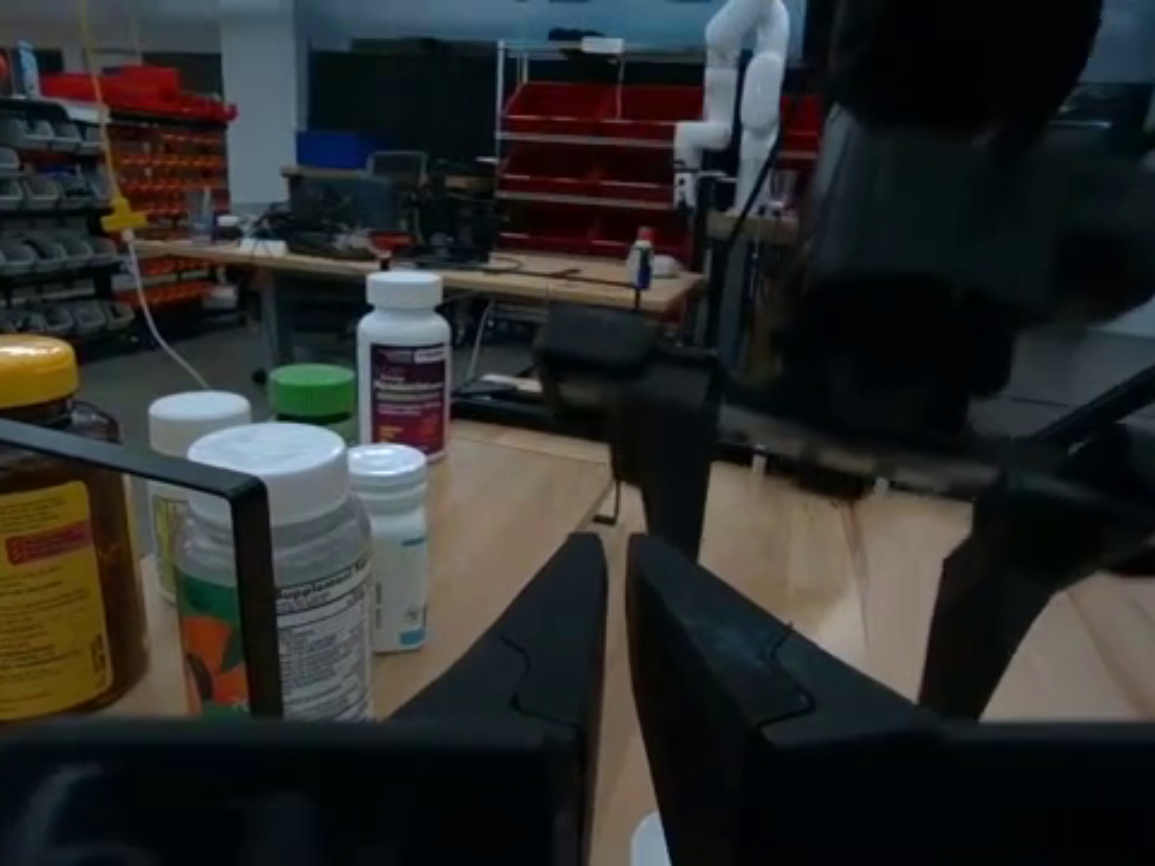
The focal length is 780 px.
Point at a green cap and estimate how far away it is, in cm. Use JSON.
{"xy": [311, 386], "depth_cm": 40.4}
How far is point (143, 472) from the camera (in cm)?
18.4
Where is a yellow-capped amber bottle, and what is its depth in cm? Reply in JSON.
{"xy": [10, 513], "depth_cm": 25.9}
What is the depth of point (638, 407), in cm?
20.6
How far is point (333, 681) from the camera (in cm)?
26.1
